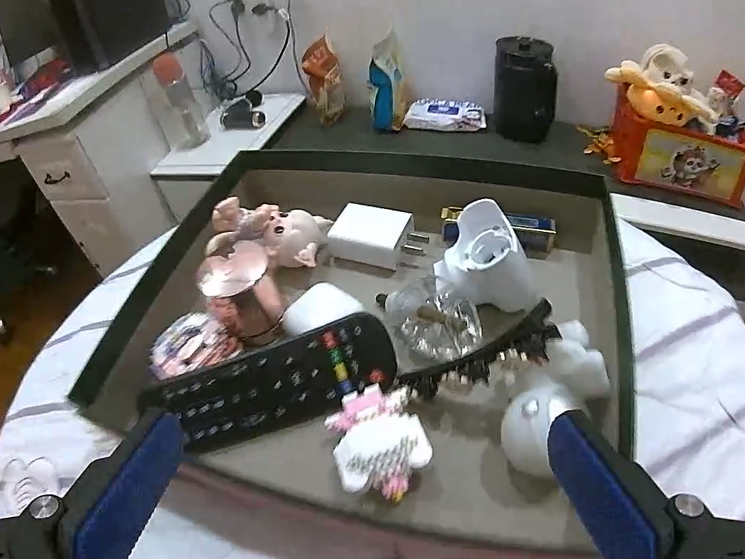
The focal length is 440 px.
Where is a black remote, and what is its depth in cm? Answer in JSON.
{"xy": [293, 381], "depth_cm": 22.8}
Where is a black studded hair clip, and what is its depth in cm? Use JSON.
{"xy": [526, 340], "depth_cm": 18.8}
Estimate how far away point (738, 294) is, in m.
0.72
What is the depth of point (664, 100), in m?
0.62
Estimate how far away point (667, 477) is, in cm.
17.6
